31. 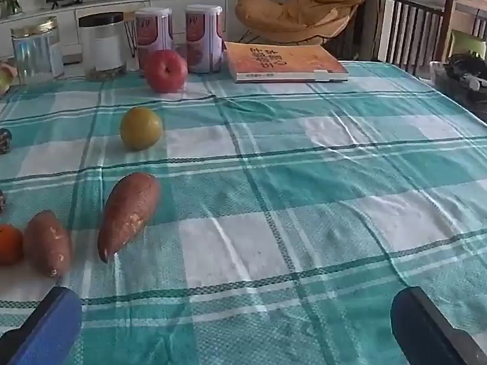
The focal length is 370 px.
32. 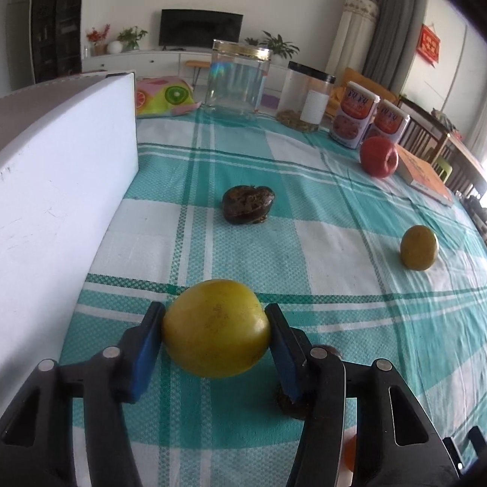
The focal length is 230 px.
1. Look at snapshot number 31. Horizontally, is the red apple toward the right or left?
left
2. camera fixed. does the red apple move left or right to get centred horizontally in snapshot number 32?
left
